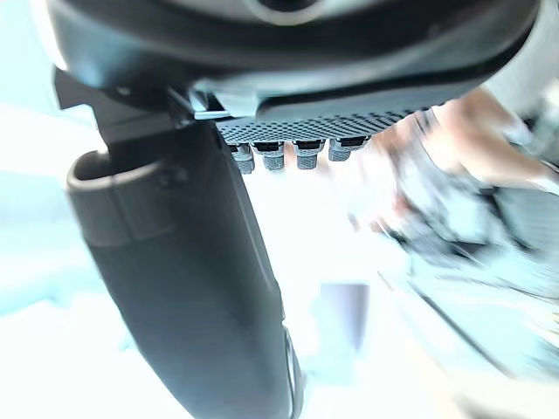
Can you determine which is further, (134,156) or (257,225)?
(257,225)

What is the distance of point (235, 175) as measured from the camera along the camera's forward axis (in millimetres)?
65

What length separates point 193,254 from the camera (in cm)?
5.5

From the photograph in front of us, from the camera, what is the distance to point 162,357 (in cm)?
6.2

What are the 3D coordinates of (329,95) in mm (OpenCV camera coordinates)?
(10, -24, 54)

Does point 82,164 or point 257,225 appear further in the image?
point 257,225

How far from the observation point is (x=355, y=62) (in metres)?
0.04

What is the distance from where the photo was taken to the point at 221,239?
2.28 inches

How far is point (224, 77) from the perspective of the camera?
4.7 centimetres

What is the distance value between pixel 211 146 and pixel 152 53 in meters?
0.02

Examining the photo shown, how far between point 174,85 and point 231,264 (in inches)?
1.49

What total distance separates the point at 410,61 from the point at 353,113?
0.02 metres

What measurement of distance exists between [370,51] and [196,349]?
0.232 ft

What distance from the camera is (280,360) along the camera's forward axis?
3.08 inches

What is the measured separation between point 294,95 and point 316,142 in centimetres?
6.5

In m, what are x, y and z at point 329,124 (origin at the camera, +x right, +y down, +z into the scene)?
(0.014, -0.027, 0.079)

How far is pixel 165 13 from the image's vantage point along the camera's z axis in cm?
4.0

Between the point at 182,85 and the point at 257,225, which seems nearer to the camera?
the point at 182,85

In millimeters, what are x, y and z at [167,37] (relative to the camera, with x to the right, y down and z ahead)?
(-17, -27, 40)

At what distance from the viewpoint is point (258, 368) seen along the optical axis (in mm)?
71

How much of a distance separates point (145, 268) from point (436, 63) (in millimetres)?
67
